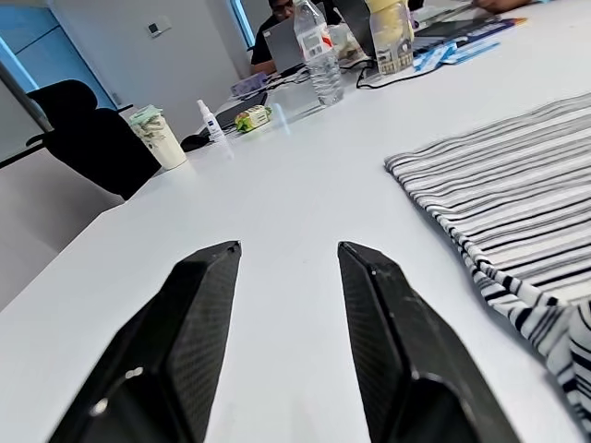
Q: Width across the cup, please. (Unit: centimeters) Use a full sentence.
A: The true width of the cup is 7.8 cm.
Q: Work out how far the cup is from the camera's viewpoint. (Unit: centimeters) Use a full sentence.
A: Along the camera's viewing axis, the cup is 75.4 cm out.
